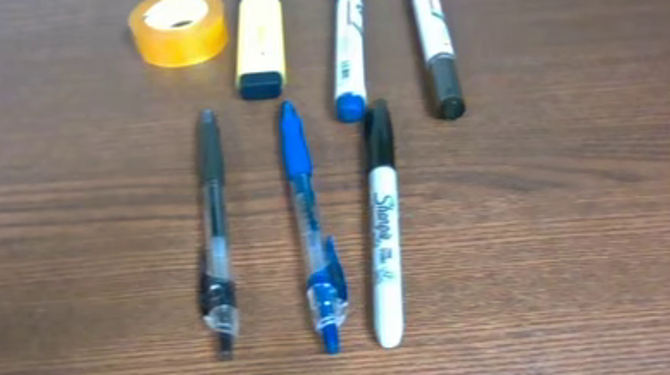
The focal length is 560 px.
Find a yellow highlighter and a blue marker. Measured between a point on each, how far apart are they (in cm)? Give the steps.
Yellow highlighter: at (260, 21), depth: about 32.5 cm
Blue marker: at (348, 42), depth: about 30.8 cm
Difference across the image: about 5.3 cm
Depth difference = 32.5 - 30.8 = 1.7 cm
Total distance = sqrt(difference across the image^2 + depth difference^2) = sqrt(5.3^2 + 1.7^2) = 5.6 cm
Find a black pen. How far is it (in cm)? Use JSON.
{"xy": [212, 226], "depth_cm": 24.7}
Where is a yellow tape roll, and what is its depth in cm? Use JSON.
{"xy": [176, 28], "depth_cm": 31.6}
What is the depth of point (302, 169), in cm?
26.1
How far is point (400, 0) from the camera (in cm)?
35.7
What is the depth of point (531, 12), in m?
0.35
